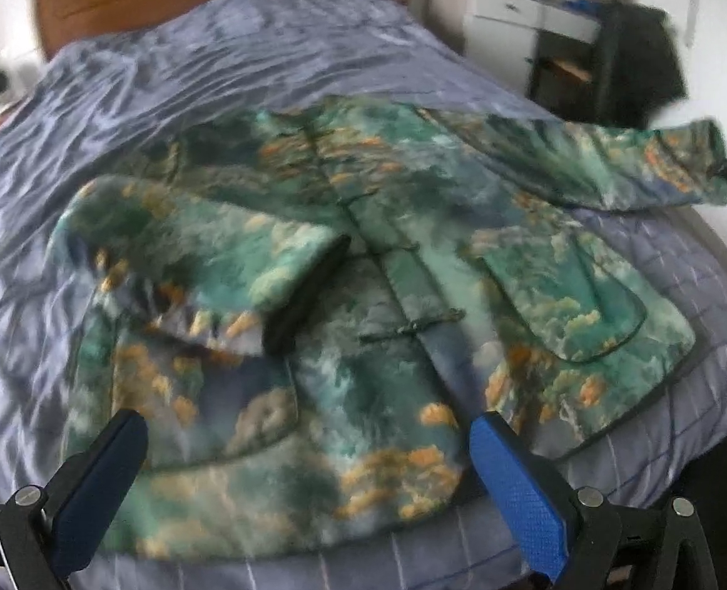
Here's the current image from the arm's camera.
less depth (the spot at pixel (x=158, y=15) vs the spot at pixel (x=442, y=584))	the spot at pixel (x=442, y=584)
Euclidean the spot at pixel (x=311, y=488)–the spot at pixel (x=427, y=155)	42.1 cm
distance between the spot at pixel (x=298, y=551) and the spot at pixel (x=442, y=584)	11.2 cm
range the spot at pixel (x=61, y=195) to the spot at pixel (x=158, y=15)	139.9 cm
the spot at pixel (x=427, y=155) depth estimate	48.8 cm
distance camera to the spot at pixel (x=298, y=551)	19.7 cm
nearer of the spot at pixel (x=311, y=488) and the spot at pixel (x=61, y=195)	the spot at pixel (x=311, y=488)
